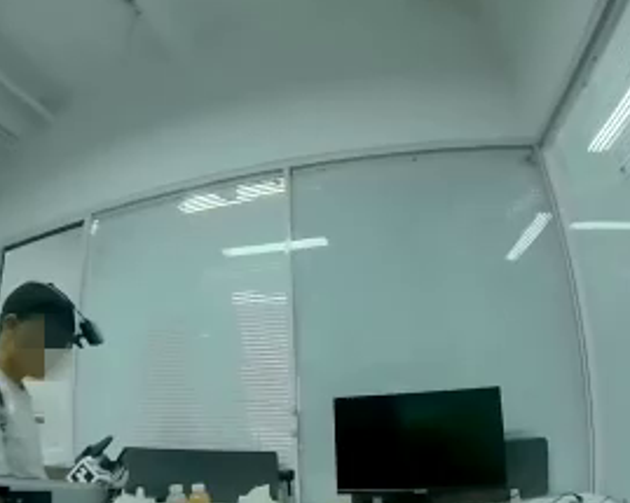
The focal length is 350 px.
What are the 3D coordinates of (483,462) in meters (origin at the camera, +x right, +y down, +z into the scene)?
(0.603, 0.694, 1.008)

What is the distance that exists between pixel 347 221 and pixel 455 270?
1.745 ft

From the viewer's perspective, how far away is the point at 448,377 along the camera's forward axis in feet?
4.330

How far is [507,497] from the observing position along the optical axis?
1.044 meters

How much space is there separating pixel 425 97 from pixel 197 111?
1.303m

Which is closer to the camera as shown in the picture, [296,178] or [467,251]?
[467,251]

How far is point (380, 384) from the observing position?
1.358 m

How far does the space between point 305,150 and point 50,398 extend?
199.8cm

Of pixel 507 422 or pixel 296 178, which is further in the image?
pixel 296 178

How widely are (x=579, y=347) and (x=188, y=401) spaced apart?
1761mm

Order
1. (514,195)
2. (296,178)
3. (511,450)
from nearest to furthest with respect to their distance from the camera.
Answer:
(511,450)
(514,195)
(296,178)

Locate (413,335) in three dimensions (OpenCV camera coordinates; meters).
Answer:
(0.412, 0.336, 1.415)

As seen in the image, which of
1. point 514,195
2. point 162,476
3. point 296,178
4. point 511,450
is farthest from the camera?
point 296,178

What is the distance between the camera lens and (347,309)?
1.511 m

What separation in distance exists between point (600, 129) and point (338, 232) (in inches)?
44.92

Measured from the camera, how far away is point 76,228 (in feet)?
6.849

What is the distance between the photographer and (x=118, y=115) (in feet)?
7.729

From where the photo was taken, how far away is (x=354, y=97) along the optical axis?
197.4cm

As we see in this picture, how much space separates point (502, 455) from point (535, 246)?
36.21 inches

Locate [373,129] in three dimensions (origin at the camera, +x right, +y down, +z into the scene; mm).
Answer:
(295, -630, 1864)

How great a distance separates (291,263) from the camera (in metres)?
1.648

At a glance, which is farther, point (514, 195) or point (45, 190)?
point (45, 190)

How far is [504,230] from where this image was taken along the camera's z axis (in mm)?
1529
